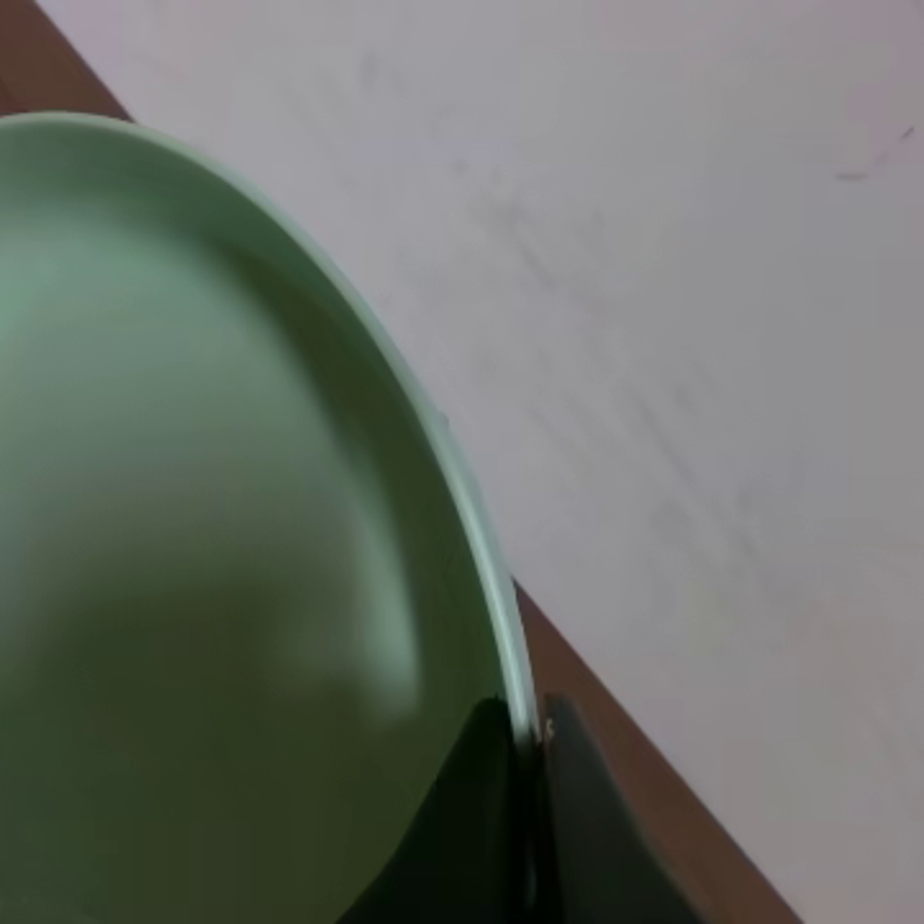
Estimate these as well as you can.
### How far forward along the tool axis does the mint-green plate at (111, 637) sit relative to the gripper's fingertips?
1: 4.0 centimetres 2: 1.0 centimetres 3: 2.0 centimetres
1

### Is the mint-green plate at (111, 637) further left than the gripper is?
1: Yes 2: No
1

